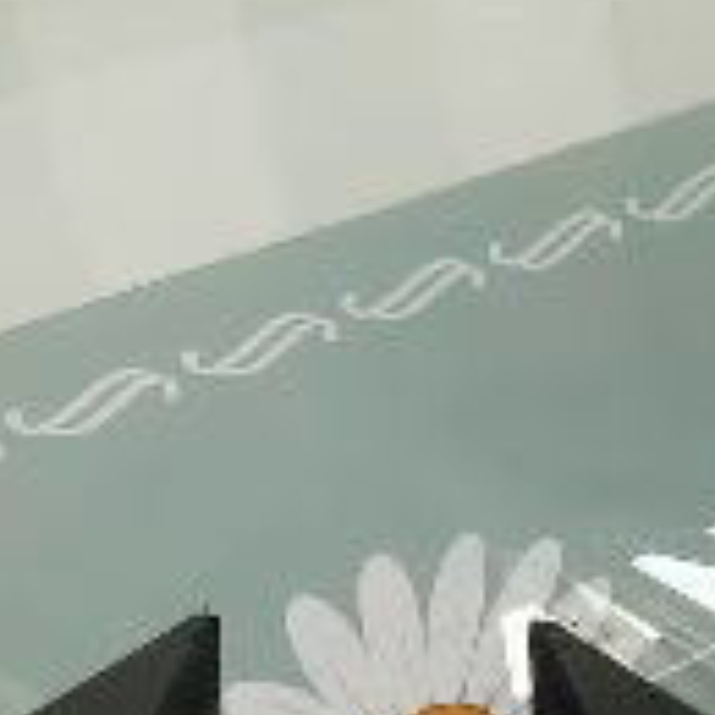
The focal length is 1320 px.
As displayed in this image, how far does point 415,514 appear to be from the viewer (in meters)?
0.285

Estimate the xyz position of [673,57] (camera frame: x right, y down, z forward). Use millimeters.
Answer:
(68, -64, 289)

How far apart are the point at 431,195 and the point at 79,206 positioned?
7.1 centimetres

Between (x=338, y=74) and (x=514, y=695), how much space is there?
0.484ft

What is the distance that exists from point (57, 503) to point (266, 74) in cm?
9.0

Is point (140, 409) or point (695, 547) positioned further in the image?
point (695, 547)

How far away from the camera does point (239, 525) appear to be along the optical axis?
269 mm

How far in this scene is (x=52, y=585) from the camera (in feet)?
0.836

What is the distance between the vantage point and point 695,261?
302 mm

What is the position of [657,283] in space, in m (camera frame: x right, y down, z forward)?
(0.068, -0.017, 0.299)

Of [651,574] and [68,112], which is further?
[651,574]

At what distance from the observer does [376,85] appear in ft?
0.860

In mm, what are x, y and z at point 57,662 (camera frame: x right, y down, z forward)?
(-59, 60, 258)

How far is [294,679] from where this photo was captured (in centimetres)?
28.1

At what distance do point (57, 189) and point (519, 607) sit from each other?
140 millimetres

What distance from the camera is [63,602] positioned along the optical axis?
0.256m

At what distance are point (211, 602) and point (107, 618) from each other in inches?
0.85

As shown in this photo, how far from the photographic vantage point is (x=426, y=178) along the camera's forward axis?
0.270 m

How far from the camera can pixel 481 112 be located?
0.273m

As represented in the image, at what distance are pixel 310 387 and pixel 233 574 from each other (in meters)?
0.042
